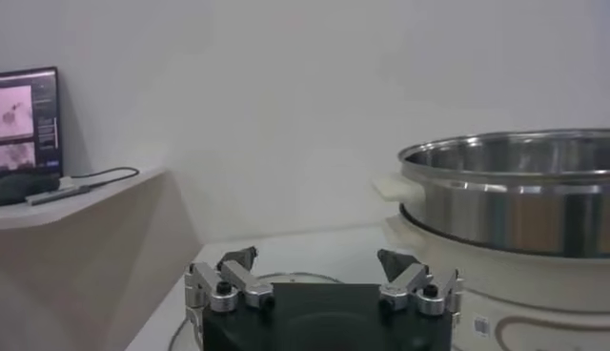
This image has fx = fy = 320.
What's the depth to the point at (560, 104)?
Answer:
67.8 cm
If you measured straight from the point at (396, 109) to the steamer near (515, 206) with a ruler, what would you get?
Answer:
45.4 cm
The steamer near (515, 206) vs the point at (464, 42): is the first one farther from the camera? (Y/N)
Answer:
N
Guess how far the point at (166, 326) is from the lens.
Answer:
48.5 cm
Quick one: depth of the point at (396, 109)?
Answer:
69.1 cm
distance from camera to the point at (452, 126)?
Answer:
69.2 cm
